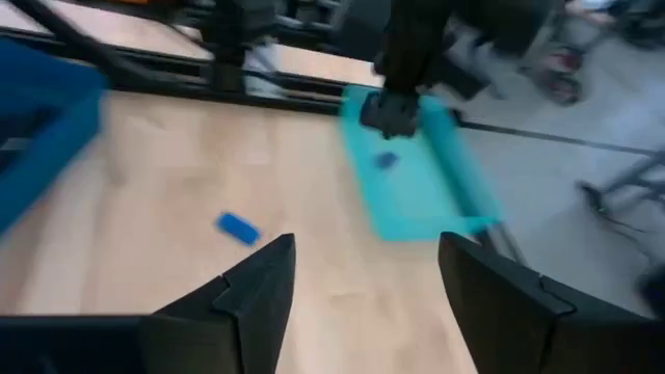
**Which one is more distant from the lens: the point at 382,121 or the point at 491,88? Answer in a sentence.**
Comparing the point at 491,88 and the point at 382,121, the more distant object is the point at 491,88.

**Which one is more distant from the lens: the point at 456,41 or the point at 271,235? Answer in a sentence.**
Comparing the point at 271,235 and the point at 456,41, the more distant object is the point at 271,235.

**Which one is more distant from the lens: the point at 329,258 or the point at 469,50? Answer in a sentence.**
Comparing the point at 469,50 and the point at 329,258, the more distant object is the point at 329,258.

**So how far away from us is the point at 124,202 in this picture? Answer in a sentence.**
The camera sees the point at 124,202 at a depth of 14.5 inches.

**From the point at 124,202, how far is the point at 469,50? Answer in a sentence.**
Taking depth into account, the point at 124,202 and the point at 469,50 are 15.5 inches apart.

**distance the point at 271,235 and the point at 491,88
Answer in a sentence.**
A straight line from the point at 271,235 to the point at 491,88 would be 119.1 inches long.

